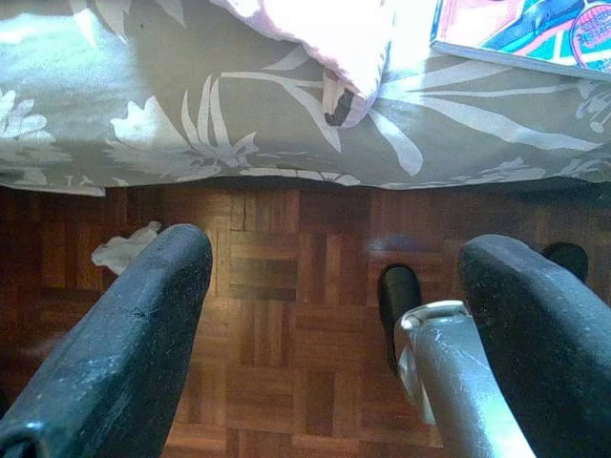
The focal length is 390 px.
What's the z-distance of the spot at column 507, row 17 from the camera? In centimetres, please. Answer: 22.1 cm
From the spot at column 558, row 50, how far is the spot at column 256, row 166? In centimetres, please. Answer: 23.3 cm
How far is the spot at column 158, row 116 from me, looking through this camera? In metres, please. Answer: 0.280 m
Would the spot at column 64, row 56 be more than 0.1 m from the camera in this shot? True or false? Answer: true
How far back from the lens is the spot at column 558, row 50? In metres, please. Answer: 0.221 m
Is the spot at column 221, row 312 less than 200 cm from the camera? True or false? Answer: true
